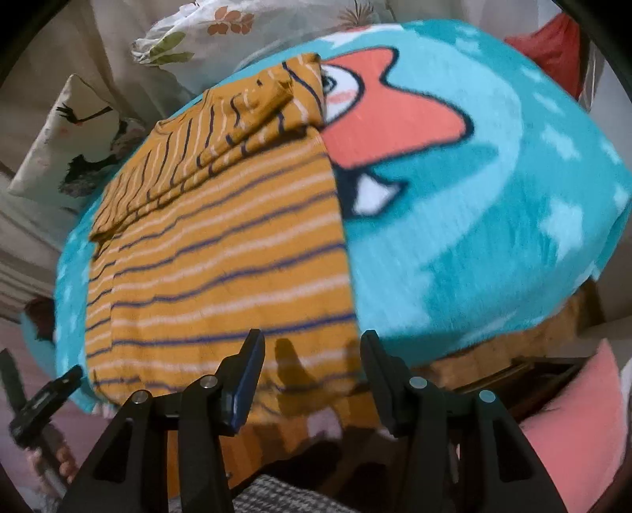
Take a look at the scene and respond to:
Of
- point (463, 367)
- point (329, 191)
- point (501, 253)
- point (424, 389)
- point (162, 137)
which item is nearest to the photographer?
point (424, 389)

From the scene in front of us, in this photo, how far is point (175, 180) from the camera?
0.231 m

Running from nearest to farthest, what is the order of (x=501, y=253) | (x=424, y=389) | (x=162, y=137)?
(x=424, y=389) < (x=501, y=253) < (x=162, y=137)

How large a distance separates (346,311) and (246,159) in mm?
173

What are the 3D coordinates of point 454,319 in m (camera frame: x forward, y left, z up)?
(0.125, -0.085, -0.029)

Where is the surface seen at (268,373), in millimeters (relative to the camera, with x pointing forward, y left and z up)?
(144, 28, -65)

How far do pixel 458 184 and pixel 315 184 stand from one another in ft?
0.354

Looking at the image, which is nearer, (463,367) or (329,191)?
(329,191)

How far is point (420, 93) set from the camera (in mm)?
183

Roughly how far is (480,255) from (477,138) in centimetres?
11.2

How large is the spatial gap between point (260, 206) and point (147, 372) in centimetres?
18.3

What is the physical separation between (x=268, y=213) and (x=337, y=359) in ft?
0.379

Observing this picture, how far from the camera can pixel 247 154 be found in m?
0.208

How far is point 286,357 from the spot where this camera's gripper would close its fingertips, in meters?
0.027

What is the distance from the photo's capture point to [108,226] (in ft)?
0.844

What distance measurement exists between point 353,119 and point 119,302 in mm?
300

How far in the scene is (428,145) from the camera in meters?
0.163

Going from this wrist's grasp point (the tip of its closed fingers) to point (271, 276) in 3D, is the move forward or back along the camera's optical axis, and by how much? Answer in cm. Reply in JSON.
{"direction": "forward", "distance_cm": 3.0}

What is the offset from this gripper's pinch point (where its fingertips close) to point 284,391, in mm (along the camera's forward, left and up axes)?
(10, 19, -39)

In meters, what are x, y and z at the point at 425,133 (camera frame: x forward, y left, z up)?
(0.167, -0.097, 0.118)

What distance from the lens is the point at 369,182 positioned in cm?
16.9

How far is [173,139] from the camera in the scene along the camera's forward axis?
0.871 feet

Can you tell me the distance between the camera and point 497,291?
119mm

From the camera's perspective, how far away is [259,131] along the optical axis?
0.203m

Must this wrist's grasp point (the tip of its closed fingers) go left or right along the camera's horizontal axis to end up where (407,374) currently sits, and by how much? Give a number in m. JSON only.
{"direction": "right", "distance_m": 0.034}

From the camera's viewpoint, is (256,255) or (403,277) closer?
(403,277)

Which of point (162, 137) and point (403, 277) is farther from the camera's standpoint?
point (162, 137)
